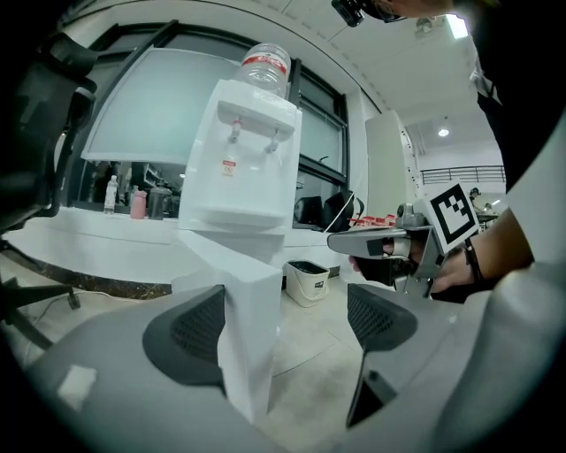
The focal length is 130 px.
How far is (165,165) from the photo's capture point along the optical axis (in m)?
0.70

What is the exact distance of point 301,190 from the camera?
142.1 centimetres

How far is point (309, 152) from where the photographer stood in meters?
1.29

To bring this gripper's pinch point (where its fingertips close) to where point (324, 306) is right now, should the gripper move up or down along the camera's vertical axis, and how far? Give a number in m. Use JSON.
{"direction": "down", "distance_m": 0.398}

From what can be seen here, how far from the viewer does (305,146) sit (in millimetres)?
1253

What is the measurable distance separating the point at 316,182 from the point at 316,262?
0.98 m

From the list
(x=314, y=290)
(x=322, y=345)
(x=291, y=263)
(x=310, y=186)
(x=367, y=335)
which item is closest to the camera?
(x=367, y=335)

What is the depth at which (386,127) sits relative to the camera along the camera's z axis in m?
1.08

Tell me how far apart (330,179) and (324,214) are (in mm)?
520

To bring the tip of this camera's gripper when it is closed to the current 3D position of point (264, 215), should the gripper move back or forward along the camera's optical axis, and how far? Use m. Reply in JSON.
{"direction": "forward", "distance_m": 0.212}

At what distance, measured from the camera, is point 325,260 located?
3.285 ft

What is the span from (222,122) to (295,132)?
0.735ft

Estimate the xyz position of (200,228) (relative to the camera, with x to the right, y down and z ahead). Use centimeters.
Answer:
(-18.9, 1.1, 27.3)

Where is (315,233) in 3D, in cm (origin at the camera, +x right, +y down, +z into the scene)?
(22.0, 6.7, 93.3)

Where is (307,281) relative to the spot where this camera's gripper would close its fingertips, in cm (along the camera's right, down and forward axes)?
(10.4, 23.0, 50.7)

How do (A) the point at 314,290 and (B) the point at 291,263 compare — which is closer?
(A) the point at 314,290

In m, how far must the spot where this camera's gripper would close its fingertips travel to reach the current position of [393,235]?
0.13

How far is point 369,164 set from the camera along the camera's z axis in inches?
51.41

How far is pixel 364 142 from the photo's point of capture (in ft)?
4.36

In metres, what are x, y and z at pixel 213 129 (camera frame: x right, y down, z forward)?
(-0.181, -0.242, 0.278)

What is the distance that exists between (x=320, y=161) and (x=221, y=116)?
1.26 meters

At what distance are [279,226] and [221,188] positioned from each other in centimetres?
18.2

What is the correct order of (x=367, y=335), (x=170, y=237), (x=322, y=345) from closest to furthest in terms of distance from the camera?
(x=367, y=335) → (x=322, y=345) → (x=170, y=237)

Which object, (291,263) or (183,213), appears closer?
(183,213)

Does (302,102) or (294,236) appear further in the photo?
(302,102)

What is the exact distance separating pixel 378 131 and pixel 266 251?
179.8 centimetres

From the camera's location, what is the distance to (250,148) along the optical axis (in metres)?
0.34
